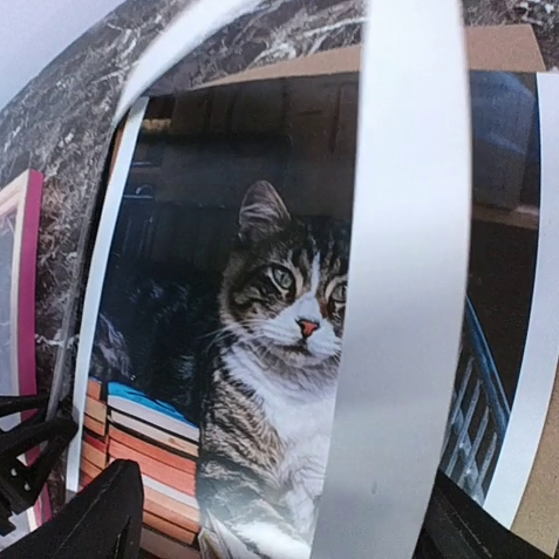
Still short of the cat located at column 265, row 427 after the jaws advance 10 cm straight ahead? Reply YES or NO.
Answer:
NO
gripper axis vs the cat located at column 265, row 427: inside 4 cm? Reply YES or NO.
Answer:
NO
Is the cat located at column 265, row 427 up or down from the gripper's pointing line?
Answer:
down
